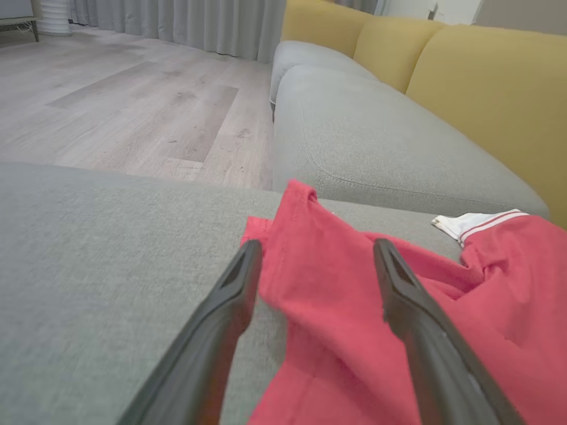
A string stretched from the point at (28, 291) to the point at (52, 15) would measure 316.9 cm.
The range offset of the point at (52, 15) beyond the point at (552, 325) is 219.0 cm.
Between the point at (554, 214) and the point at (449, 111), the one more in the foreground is the point at (554, 214).
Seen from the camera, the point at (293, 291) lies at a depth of 14.8 cm.
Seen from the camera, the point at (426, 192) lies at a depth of 49.1 cm.
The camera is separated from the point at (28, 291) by 17.4 cm.
